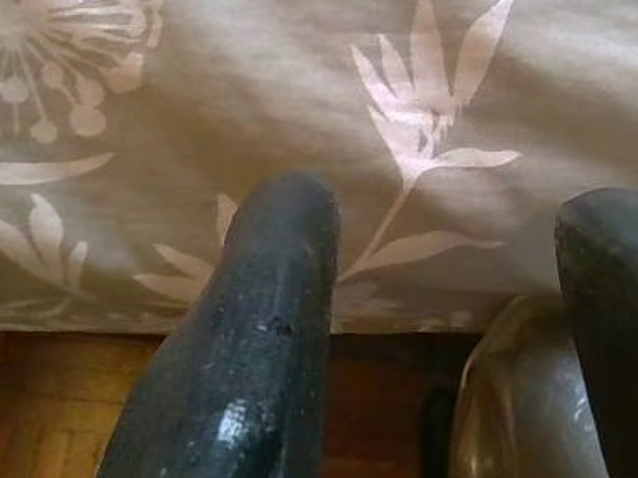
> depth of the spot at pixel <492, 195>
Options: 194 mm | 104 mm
194 mm
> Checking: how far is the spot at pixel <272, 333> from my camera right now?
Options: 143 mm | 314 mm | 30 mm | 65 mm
65 mm
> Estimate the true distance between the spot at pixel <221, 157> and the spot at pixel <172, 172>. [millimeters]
17 mm
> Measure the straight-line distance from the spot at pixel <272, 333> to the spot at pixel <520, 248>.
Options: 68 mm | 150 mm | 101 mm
150 mm
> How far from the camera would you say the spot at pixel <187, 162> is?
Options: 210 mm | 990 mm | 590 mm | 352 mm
210 mm
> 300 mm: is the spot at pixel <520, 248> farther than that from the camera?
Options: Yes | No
No
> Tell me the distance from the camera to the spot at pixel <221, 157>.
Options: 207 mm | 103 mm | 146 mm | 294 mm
207 mm
